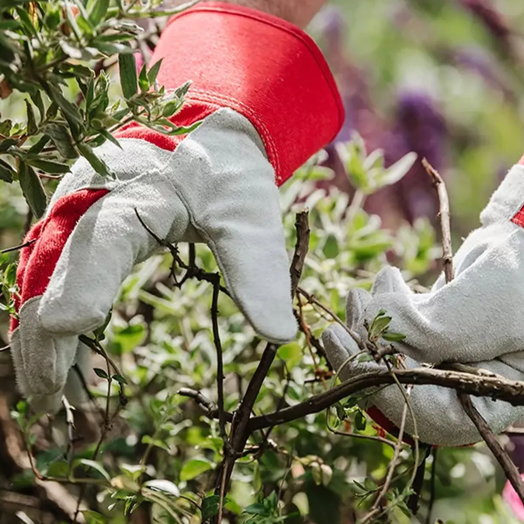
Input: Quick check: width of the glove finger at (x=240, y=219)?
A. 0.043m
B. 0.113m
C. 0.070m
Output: A
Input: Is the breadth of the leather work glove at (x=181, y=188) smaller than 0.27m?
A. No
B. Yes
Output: B
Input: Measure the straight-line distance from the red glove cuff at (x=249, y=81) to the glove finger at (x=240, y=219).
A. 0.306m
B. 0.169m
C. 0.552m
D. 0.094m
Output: D
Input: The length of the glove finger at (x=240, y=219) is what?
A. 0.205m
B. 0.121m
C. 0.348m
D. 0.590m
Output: B
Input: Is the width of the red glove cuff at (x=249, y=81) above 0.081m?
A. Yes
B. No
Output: A
